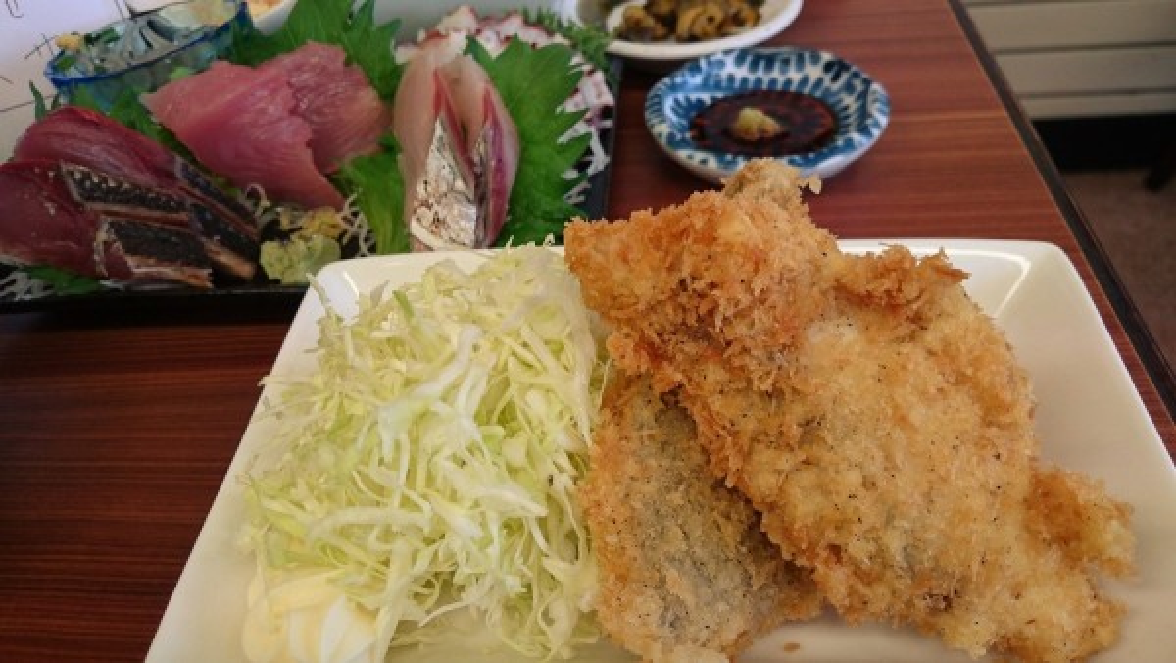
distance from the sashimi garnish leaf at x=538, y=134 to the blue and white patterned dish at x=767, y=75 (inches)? Roughly 3.9 in.
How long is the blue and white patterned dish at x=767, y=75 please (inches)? That's around 3.5 in.
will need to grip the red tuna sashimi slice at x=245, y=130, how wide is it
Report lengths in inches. Looks like 1.6 in.
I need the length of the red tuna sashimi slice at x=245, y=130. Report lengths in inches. Roughly 2.8 in.
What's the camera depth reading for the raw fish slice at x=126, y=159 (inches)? Close to 14.6 in.
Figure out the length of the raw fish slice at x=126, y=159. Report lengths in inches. 3.0 in end to end.
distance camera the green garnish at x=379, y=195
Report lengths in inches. Its depth is about 15.6 in.
